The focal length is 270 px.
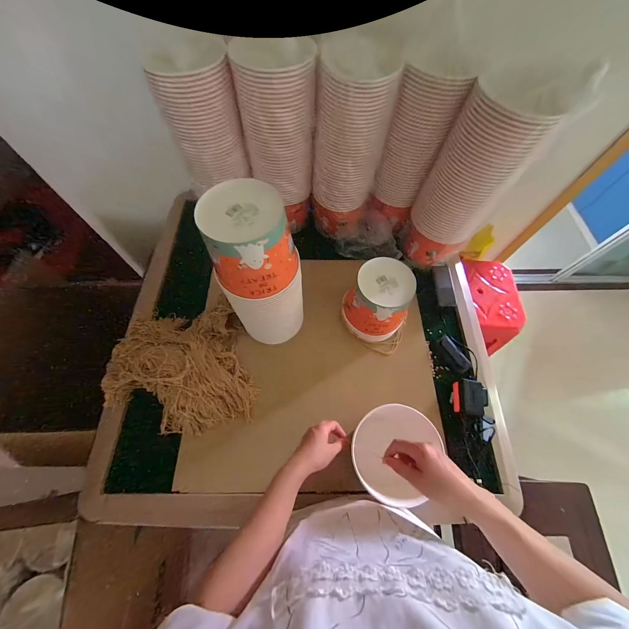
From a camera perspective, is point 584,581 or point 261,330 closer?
point 584,581

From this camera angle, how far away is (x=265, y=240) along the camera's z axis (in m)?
0.380

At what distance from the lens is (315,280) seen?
0.737 meters

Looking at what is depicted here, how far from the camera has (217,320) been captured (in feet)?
2.244

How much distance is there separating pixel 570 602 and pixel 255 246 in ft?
1.777

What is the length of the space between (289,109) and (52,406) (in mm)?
1001

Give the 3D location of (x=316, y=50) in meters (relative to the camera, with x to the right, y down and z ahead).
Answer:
(0.005, -0.521, 0.525)

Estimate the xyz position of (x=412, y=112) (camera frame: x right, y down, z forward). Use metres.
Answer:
(0.207, -0.426, 0.561)

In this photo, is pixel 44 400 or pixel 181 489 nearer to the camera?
pixel 181 489

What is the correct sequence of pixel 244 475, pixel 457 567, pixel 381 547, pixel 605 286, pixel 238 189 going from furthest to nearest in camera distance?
pixel 605 286 > pixel 244 475 > pixel 238 189 > pixel 381 547 > pixel 457 567

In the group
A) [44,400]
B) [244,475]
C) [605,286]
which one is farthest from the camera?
[605,286]

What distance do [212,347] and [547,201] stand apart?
145.8cm

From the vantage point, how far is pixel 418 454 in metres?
0.380

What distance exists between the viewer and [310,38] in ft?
1.690

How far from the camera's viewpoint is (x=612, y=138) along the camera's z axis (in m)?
0.897

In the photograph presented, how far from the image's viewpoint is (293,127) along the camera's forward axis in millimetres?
578

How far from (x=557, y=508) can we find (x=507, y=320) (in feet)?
1.964

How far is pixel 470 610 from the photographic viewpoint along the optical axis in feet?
0.744

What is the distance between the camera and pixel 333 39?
517 mm

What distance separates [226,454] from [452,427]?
1.695 ft

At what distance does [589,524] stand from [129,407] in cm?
133.7

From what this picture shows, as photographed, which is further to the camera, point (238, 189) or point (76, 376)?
point (76, 376)

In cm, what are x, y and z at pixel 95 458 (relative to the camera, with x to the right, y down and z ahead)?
(-47.0, 30.9, 57.0)
